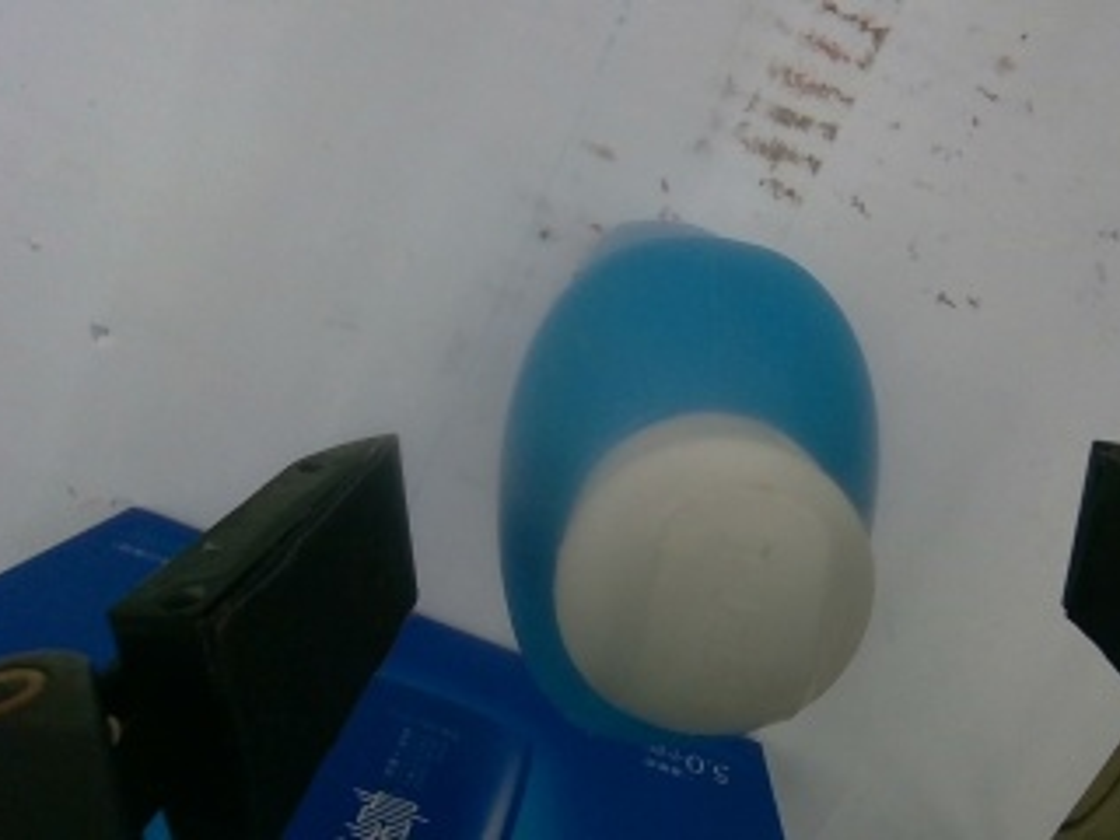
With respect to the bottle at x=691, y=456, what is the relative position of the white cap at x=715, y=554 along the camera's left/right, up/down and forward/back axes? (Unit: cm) 0.2 to the right, then 0.9 down, then 0.3 back
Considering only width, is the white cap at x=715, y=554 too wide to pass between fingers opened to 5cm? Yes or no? No.
